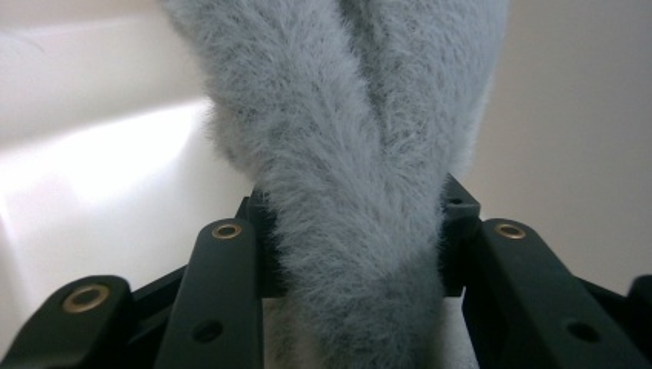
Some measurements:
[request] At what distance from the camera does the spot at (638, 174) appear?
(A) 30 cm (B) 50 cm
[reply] A
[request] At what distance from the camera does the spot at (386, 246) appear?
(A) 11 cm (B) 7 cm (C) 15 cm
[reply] B
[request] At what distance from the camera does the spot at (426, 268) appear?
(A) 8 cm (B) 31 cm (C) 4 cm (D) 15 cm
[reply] A
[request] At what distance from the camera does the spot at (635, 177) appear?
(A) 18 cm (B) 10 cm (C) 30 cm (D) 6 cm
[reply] C
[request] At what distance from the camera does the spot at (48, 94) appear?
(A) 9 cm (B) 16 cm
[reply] B
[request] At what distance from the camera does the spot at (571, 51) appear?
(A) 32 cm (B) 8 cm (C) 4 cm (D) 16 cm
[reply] A
